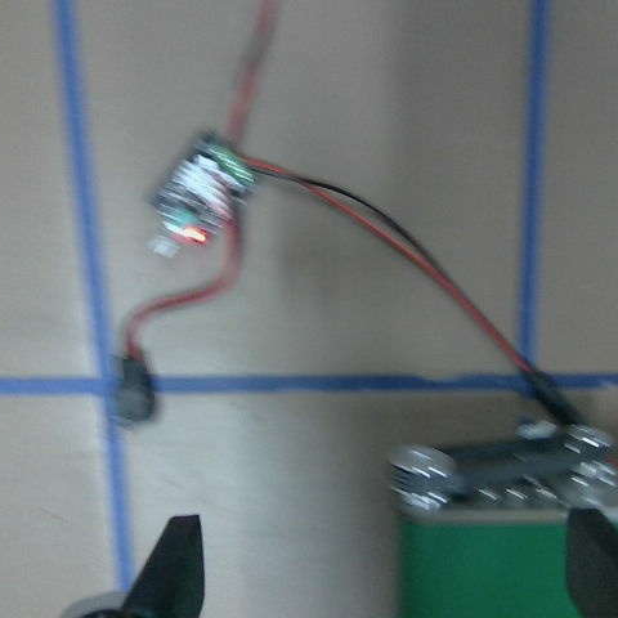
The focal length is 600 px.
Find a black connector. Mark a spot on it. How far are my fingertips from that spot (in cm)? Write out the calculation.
Where the fingertips would meet: pixel (379, 525), depth ≈ 16.0 cm
Black connector: pixel (137, 406), depth ≈ 32.3 cm
Forward = object depth − fingertip depth = 32.3 − 16.0 = 16.3 cm
Right of the fingertips ≈ -11.8 cm
Down from the fingertips ≈ -0.6 cm
Total distance = √(forward² + right² + down²) = √(16.3² + (-11.8)² + (-0.6)²) = 20.1 cm
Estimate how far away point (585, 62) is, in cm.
32.3
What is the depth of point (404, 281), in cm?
33.6
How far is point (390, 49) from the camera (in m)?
0.313
